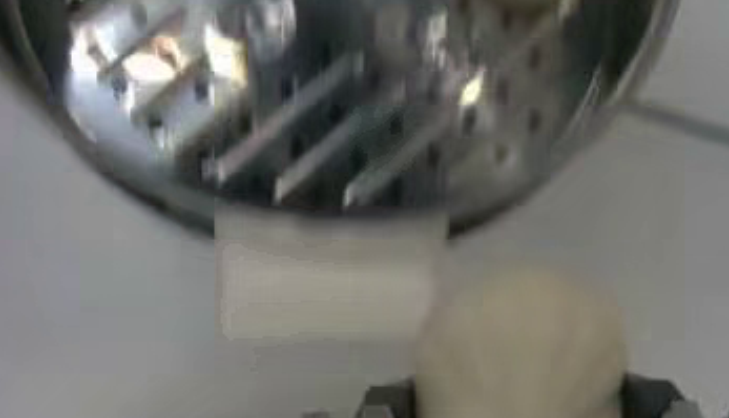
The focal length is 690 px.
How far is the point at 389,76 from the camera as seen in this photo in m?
0.33

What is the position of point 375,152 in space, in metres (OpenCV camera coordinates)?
(0.006, -0.026, 0.327)

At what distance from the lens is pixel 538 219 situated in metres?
0.47

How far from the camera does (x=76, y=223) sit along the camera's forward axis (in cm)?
46.5

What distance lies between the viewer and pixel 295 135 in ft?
1.07

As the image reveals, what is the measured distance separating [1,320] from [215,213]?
266mm

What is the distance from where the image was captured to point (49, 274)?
45.9 centimetres

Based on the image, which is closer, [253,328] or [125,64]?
[253,328]

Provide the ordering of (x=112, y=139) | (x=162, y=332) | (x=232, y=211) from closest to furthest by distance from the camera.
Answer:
(x=232, y=211)
(x=112, y=139)
(x=162, y=332)

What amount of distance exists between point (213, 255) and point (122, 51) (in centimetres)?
16.6

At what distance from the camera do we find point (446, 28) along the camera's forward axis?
33.9cm

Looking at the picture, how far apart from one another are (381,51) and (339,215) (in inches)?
4.49

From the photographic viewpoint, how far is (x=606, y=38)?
0.33 meters

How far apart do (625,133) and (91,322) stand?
37.7cm

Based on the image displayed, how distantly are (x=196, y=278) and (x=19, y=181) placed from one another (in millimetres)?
122

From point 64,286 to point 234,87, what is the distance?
0.671 feet

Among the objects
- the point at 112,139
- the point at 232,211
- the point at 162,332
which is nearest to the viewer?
the point at 232,211

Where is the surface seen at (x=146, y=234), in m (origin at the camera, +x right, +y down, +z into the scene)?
(-0.134, 0.016, 0.465)

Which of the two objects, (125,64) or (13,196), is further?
(13,196)

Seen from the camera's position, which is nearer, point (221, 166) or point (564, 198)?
point (221, 166)

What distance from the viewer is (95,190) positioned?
47.0 cm

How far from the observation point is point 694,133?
48.9cm

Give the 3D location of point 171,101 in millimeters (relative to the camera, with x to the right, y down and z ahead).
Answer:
(-83, -47, 327)
